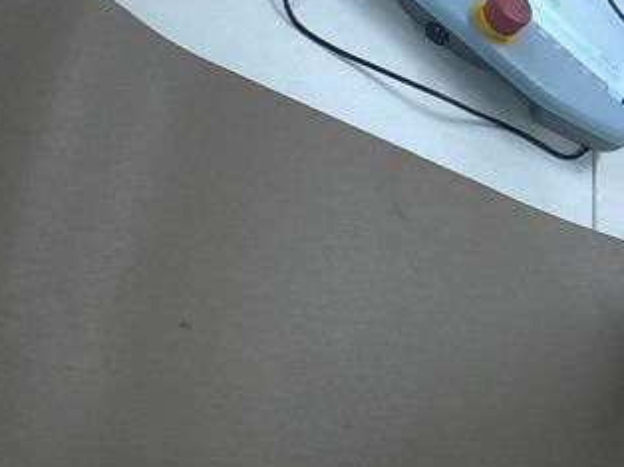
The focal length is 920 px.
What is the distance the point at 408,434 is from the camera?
13.80 inches

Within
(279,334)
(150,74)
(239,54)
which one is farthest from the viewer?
(239,54)

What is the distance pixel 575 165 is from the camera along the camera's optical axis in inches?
24.88

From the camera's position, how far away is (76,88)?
0.347 meters

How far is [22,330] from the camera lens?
0.299m

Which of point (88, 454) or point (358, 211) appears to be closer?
point (88, 454)

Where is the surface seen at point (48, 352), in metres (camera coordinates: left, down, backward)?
(0.085, 0.039, -0.300)

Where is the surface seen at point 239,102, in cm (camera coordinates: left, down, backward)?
(2.9, -5.3, -38.0)

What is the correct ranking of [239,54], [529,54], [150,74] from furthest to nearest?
[529,54], [239,54], [150,74]

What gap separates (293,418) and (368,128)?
26.6 cm

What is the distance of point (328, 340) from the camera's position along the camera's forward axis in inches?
13.85

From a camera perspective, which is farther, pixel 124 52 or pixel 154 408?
pixel 124 52

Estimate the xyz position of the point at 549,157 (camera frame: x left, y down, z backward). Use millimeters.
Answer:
(-160, -51, -623)

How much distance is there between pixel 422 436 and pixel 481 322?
63 mm

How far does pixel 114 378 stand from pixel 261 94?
0.460 feet

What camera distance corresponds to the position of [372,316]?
1.201ft

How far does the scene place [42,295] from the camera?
308mm

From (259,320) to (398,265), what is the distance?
0.072m

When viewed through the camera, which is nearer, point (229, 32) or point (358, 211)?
point (358, 211)

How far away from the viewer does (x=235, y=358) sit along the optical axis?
1.083 ft

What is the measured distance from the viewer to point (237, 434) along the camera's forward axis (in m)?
0.318

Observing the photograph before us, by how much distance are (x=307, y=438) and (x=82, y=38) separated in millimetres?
171

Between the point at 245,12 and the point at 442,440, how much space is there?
0.979 ft
